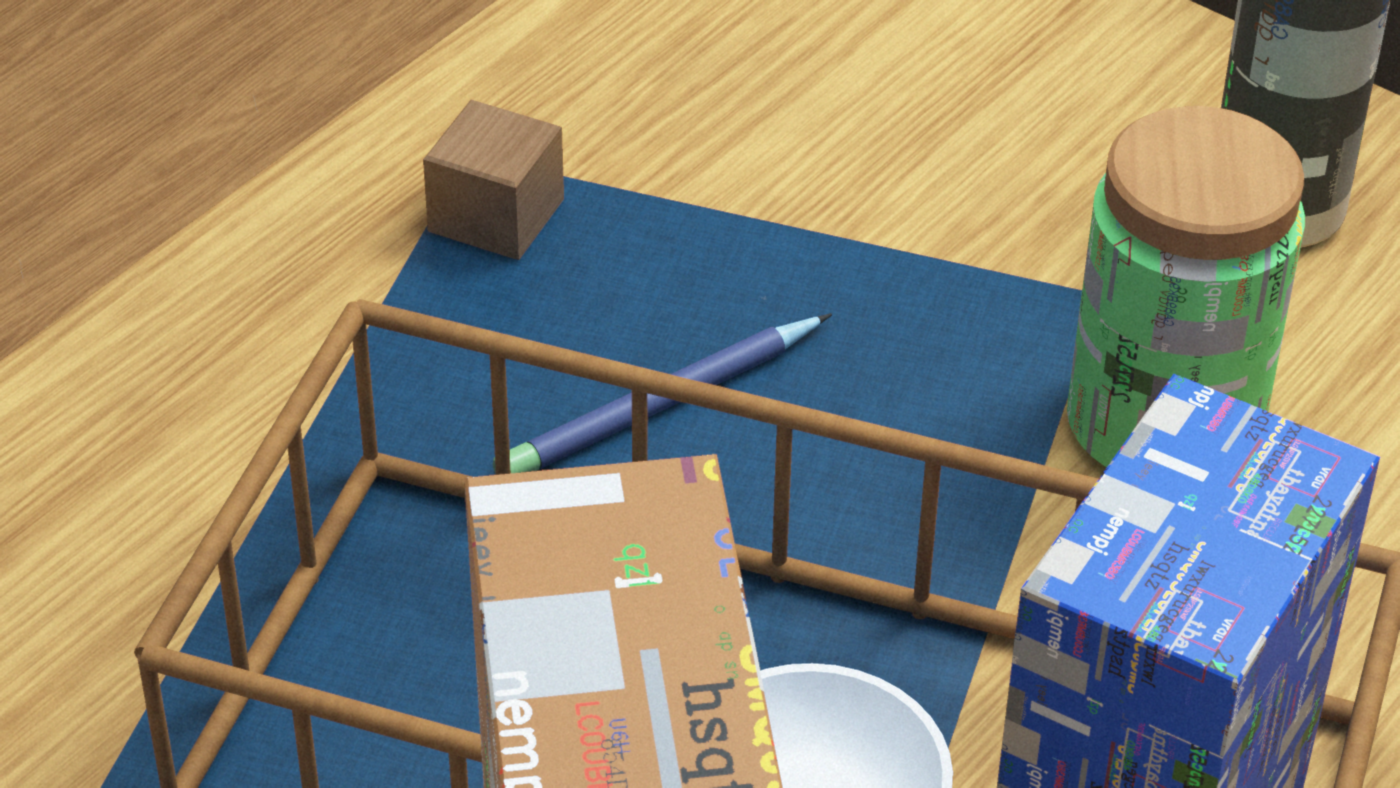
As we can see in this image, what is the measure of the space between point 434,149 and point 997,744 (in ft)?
1.043

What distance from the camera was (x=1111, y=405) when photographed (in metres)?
1.072

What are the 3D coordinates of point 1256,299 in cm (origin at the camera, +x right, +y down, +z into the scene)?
(18.3, -3.1, 103.0)

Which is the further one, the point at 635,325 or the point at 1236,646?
the point at 635,325

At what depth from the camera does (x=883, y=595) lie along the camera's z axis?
104.6 cm

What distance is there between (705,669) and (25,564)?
0.468m

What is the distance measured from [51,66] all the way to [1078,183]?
1339 millimetres

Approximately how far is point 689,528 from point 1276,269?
39.8cm

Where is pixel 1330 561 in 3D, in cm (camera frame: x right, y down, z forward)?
(17.6, 4.7, 87.2)

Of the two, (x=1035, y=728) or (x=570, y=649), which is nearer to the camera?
(x=570, y=649)

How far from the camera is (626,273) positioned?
1.169 m

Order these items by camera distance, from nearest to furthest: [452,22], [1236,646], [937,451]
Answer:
[1236,646] → [937,451] → [452,22]

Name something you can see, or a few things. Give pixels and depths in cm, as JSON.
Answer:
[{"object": "pen", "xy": [621, 407], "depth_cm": 110.4}, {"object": "jar", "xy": [1184, 268], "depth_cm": 101.9}]

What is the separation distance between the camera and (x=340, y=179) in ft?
3.959

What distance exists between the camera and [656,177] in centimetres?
120.9

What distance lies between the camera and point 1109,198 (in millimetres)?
1031

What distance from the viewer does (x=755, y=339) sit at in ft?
3.703

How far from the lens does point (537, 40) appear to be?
1.269m
